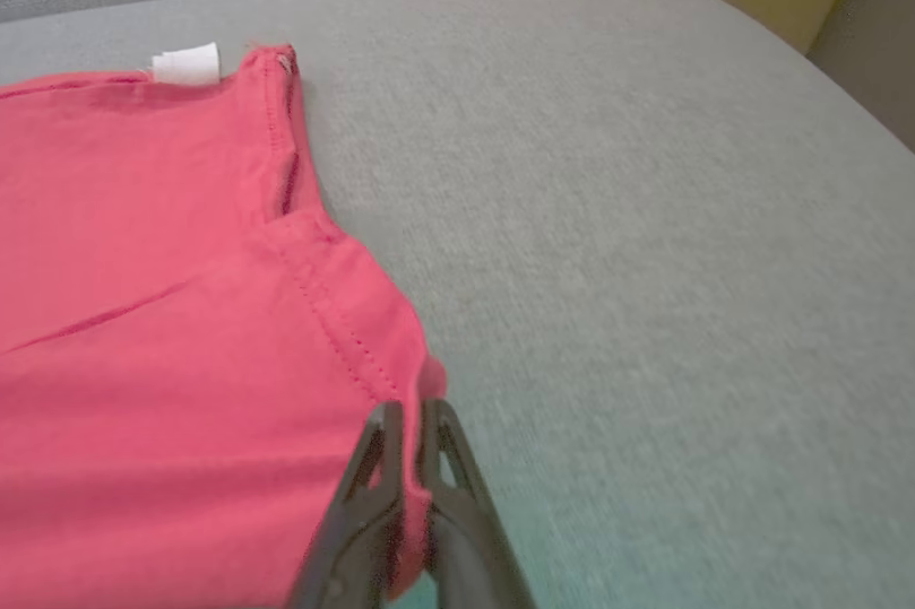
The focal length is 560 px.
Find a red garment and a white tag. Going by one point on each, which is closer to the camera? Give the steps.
Red garment: at (48, 246), depth ≈ 18.2 cm
White tag: at (189, 66), depth ≈ 23.8 cm
Compare the depths: 18.2 < 23.8
Closer to the camera: red garment
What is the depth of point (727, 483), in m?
0.148
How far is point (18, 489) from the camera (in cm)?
12.2
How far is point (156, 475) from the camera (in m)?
0.123
